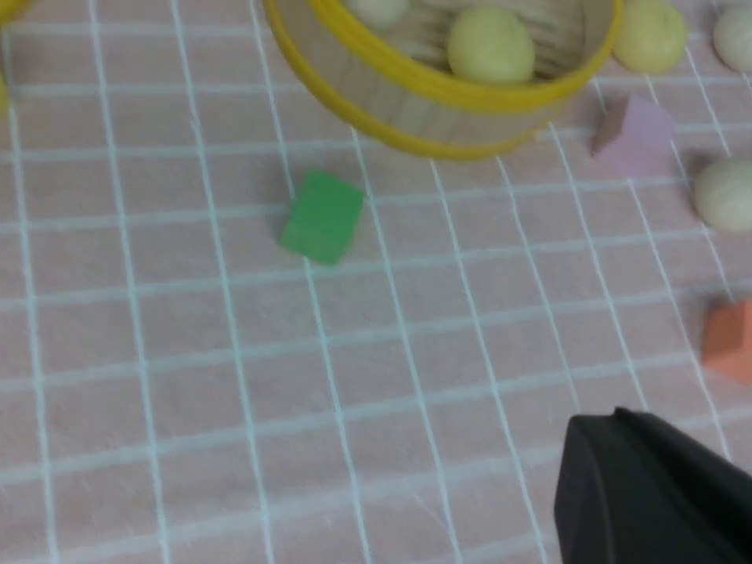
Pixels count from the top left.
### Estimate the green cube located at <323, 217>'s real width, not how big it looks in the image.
3.9 cm

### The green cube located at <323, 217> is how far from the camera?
39.2 cm

